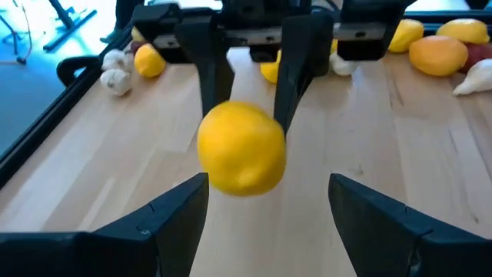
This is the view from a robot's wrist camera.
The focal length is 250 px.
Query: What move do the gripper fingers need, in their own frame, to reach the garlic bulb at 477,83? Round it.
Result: 0.32m to the right, 0.01m up, 0.27m forward
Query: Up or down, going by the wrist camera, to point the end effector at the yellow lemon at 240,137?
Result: Up
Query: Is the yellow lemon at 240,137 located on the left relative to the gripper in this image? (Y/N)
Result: Y
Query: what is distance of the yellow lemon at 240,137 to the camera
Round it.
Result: Approx. 0.12m
